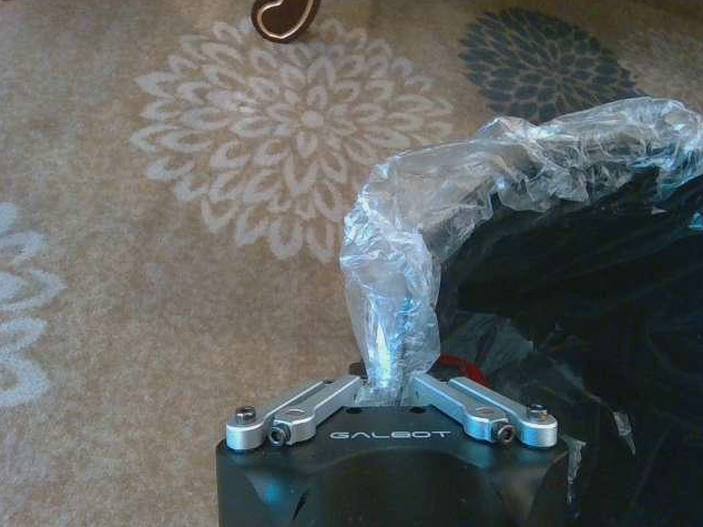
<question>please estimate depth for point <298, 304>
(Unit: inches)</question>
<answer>19.4in</answer>
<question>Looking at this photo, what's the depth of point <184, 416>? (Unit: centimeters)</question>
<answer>41.7cm</answer>
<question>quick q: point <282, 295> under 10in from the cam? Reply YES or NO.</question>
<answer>NO</answer>
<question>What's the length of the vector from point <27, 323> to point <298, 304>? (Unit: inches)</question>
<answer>10.5in</answer>
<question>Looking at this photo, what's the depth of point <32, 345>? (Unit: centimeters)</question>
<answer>41.5cm</answer>
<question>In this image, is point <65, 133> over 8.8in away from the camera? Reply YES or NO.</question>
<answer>YES</answer>
